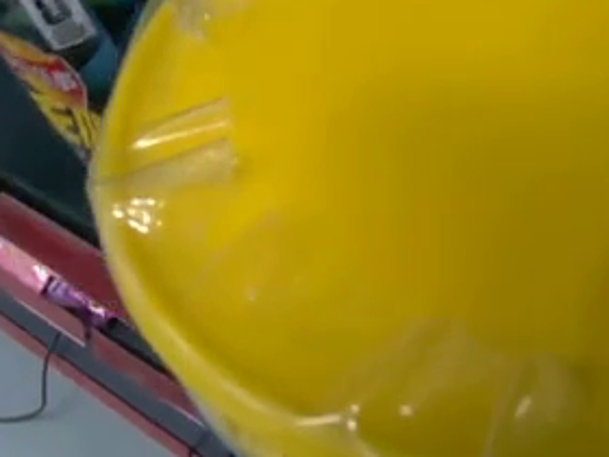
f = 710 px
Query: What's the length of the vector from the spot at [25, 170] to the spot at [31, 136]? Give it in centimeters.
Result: roughly 3.1cm
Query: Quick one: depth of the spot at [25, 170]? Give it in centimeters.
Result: roughly 51.0cm
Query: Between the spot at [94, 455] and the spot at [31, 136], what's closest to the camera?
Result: the spot at [31, 136]
